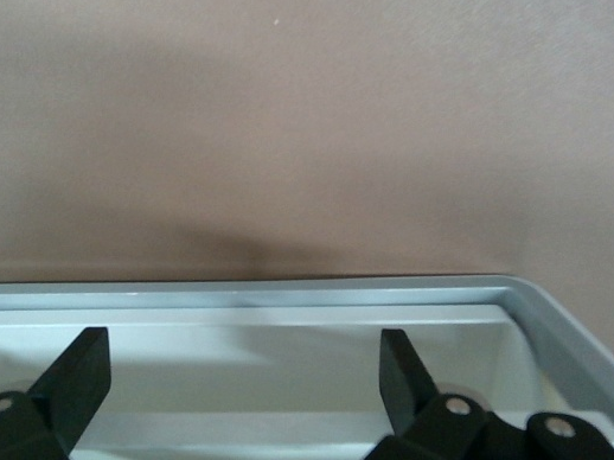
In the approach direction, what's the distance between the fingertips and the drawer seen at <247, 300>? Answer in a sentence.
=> Looking down the gripper's axis, the fingertips are behind the drawer seen at <247, 300> by 4 cm.
